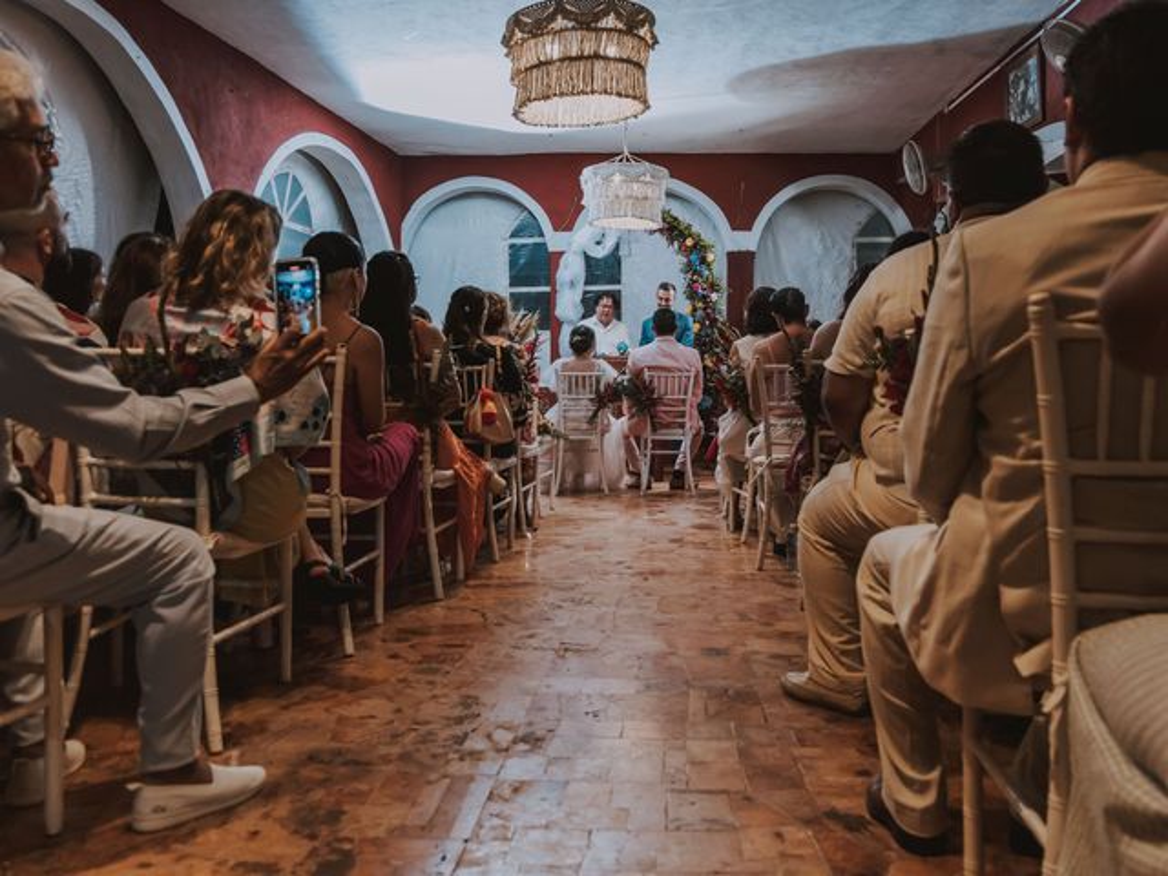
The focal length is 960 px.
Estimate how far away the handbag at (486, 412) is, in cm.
405.1
